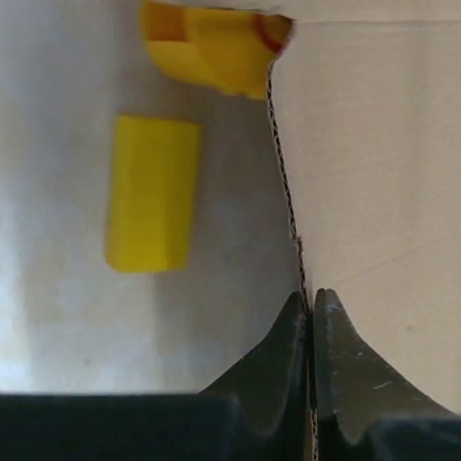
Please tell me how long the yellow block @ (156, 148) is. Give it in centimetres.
5.0 cm
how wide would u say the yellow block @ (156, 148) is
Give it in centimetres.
2.6 cm
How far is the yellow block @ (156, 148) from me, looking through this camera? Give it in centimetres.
17.8 cm
